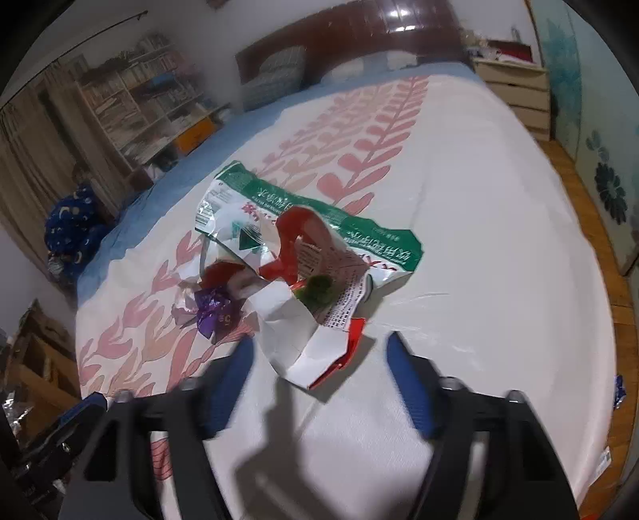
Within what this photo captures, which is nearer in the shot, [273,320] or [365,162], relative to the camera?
[273,320]

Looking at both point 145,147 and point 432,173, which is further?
point 145,147

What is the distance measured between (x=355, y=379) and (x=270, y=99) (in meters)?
1.812

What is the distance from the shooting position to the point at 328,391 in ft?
0.385

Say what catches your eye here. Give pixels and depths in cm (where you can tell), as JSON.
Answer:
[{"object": "bookshelf", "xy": [139, 116], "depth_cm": 138.2}, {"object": "purple foil wrapper", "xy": [213, 310], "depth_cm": 17.9}, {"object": "red-and-white wrapper", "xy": [315, 312]}, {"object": "long green-and-white wrapper", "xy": [363, 232], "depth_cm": 18.5}, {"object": "pale nightstand", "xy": [515, 92]}]

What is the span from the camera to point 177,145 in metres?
1.599

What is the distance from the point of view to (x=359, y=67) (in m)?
1.097

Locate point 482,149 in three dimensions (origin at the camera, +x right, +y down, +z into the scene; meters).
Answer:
(0.203, -0.154, 0.224)

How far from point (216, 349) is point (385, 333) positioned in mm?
126

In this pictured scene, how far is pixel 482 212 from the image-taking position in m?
0.163

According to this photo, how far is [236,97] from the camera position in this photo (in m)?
1.872

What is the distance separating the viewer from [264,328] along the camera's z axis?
0.117m

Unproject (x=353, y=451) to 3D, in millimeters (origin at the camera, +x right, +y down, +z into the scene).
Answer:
(16, 82, 90)

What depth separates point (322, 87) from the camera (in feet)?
3.579

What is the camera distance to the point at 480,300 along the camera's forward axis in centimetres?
12.0

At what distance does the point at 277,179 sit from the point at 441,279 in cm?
33.4

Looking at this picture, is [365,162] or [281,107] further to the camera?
[281,107]

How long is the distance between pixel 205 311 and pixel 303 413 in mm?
118
